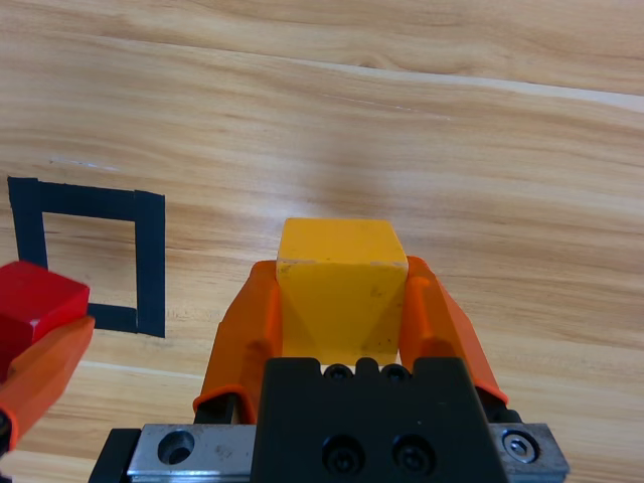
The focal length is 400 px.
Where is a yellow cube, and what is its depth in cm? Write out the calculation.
Position in the image: (340, 267)
Edge pixels: (280, 290), (403, 293)
Apparent span = sqrt((403 - 280)^2 + (293 - 290)^2) = 123 px
Real span ≈ 4.0 cm
Depth = focal length * real span / apparent span = 400 * 4.0 / 123 = 13.0 cm
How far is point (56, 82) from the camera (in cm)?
23.1
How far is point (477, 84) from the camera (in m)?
0.222
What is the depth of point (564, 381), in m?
0.276
